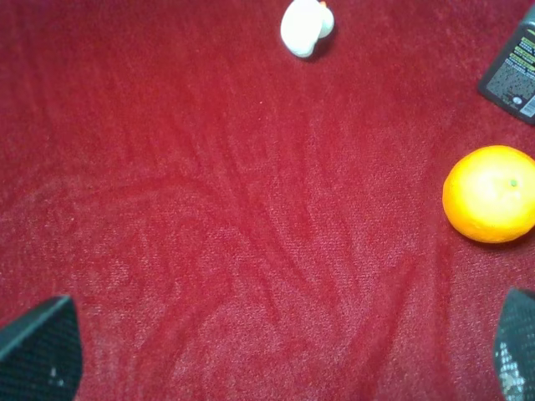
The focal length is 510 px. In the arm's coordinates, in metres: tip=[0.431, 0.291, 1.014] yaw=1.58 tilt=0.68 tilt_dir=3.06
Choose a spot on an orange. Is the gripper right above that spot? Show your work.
Orange: pixel (489, 187)
Where the gripper would land: (249, 341)
Offset right in the image: about 0.177 m
Offset up in the image: about 0.109 m
Image right, in the arm's axes = (cos(yaw), sin(yaw)) = (cos(1.58), sin(1.58)) = (-0.009, 1.000)
Image up, in the arm's axes = (-sin(yaw), cos(yaw)) = (-1.000, -0.009)
Move = offset right * image right + offset up * image up = 0.177 * (-0.009, 1.000) + 0.109 * (-1.000, -0.009) = (-0.111, 0.176) m
New position = tip + move = (0.431, 0.291) + (-0.111, 0.176) = (0.320, 0.467) m
Length of the move = sqrt((-0.111)^2 + 0.176^2) = 0.208 m
Lined up (within 0.02 m)? 0.208 >= 0.02, so no
